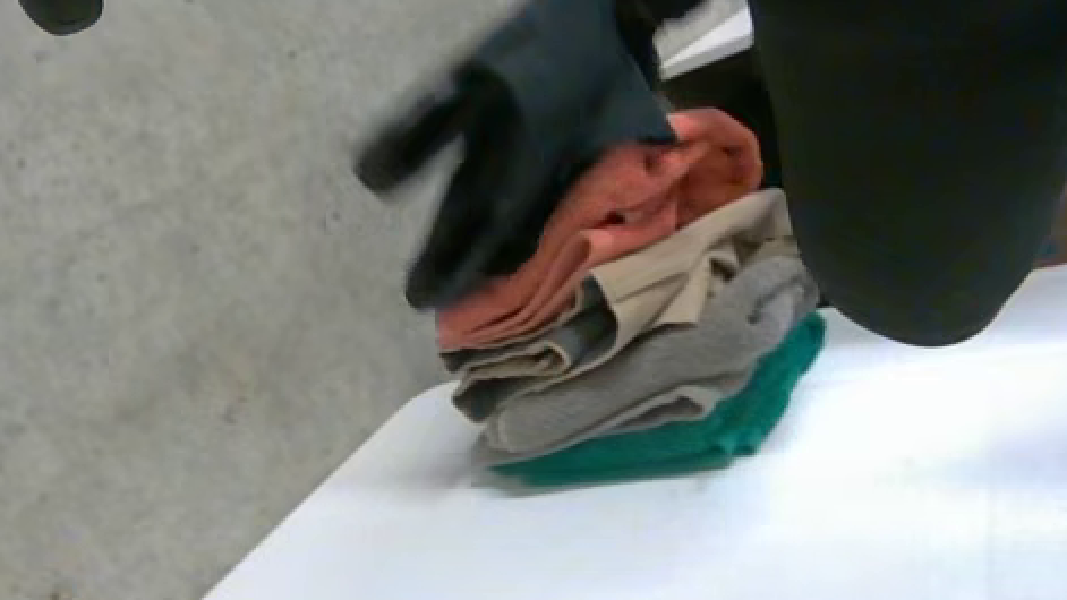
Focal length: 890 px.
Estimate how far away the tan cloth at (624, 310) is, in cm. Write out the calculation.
Real size: about 4.9 cm
Edges: (603, 265), (638, 338)
Size in pixels = sqrt((638 - 603)^2 + (338 - 265)^2) = 81 px
Distance from the camera = focal length * real size / size in pixels = 890 * 4.9 / 81 = 53.8 cm
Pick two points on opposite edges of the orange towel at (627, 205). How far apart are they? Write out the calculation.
Real size: about 25.1 cm
Edges: (437, 331), (746, 128)
Size in pixels = sqrt((746 - 437)^2 + (331 - 128)^2) = 370 px
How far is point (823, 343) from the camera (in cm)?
64.3
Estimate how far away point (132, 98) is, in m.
0.780
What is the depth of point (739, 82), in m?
1.812
